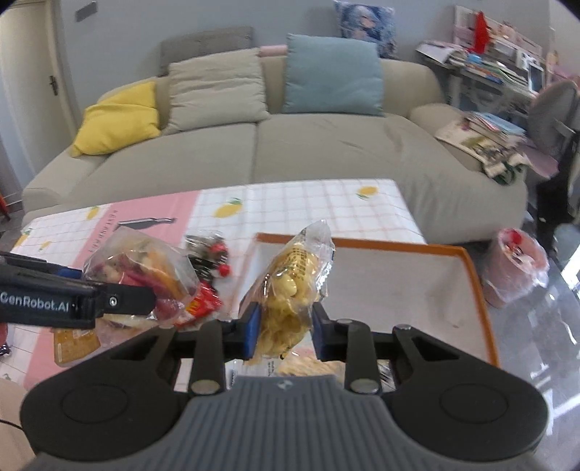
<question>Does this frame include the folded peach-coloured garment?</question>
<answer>No</answer>
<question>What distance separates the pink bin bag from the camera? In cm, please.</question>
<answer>Depth: 63.1 cm.</answer>
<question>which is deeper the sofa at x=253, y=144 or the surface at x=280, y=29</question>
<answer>The surface at x=280, y=29, I'd say.</answer>
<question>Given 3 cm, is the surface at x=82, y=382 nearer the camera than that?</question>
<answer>No</answer>
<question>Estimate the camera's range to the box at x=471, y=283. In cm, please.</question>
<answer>Around 29.2 cm.</answer>
